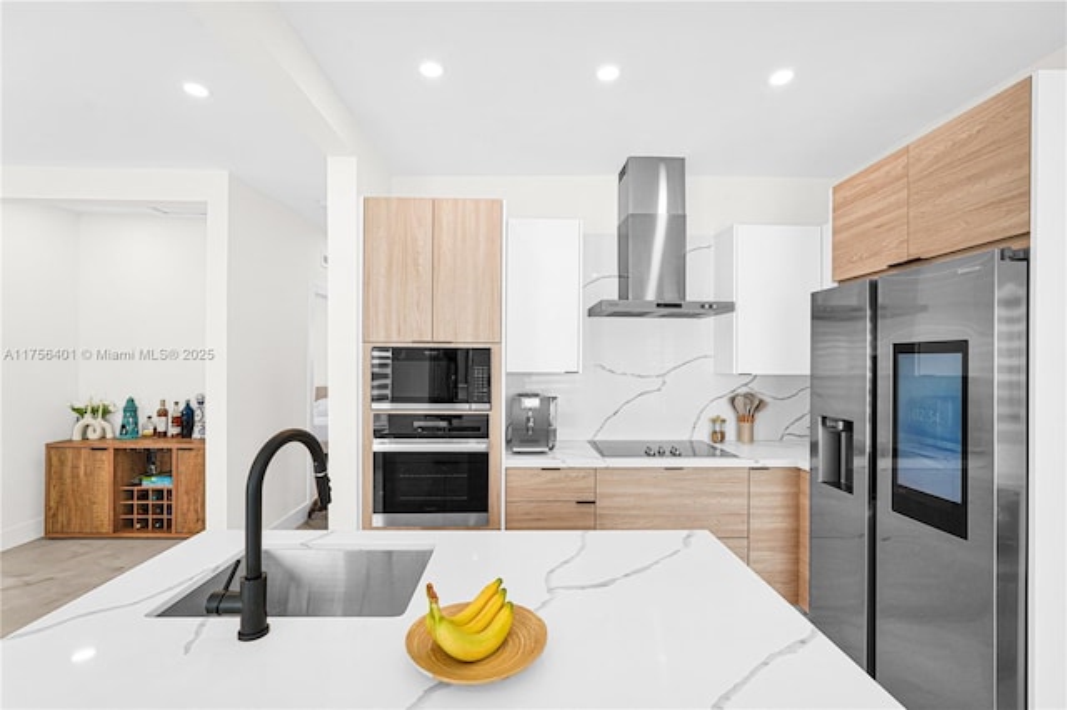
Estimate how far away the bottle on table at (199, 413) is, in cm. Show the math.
Edges: (200, 393), (199, 439)
Physical size ≈ 35.1 cm
Apparent size = sqrt((200 - 199)^2 + (439 - 393)^2) = 46 px
Focal length ≈ 560 px
Depth = focal length * physical size / apparent size = 560 * 35.1 / 46 = 427.3 cm
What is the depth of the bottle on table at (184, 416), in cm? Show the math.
Edges: (185, 400), (183, 438)
Physical size ≈ 29.5 cm
Apparent size = sqrt((185 - 183)^2 + (438 - 400)^2) = 38 px
Depth = focal length * physical size / apparent size = 560 * 29.5 / 38 = 434.7 cm
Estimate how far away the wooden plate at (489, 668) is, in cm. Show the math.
Edges: (406, 653), (548, 637)
Physical size ≈ 24.2 cm
Apparent size = sqrt((548 - 406)^2 + (653 - 637)^2) = 143 px
Depth = focal length * physical size / apparent size = 560 * 24.2 / 143 = 94.8 cm
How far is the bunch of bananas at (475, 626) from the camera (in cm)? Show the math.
Edges: (425, 619), (513, 619)
Physical size ≈ 15.1 cm
Apparent size = 513 - 425 = 88 px
Depth = focal length * physical size / apparent size = 560 * 15.1 / 88 = 96.1 cm
